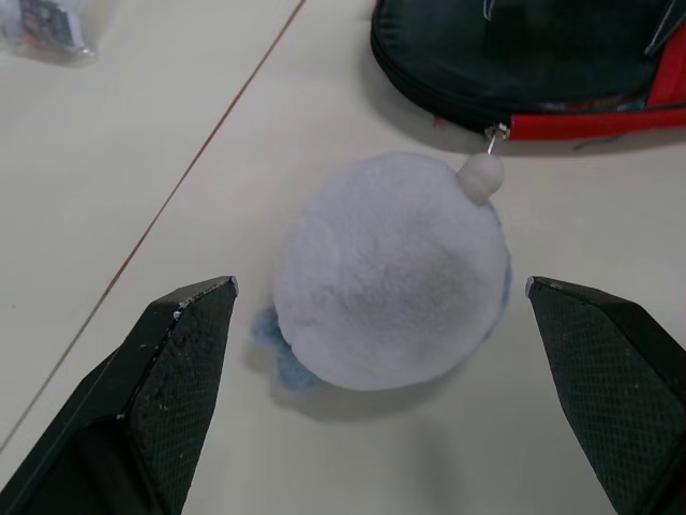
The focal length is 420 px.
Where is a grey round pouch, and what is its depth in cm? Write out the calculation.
Pixel: (391, 267)
Edges: (275, 275), (511, 268)
Size in pixels = sqrt((511 - 275)**2 + (275 - 268)**2) = 236 px
Physical size ~ 7.6 cm
Depth = focal length * physical size / size in pixels = 420 * 7.6 / 236 = 13.5 cm
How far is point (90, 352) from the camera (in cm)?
19.8
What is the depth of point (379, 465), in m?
0.143
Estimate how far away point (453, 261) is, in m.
0.124
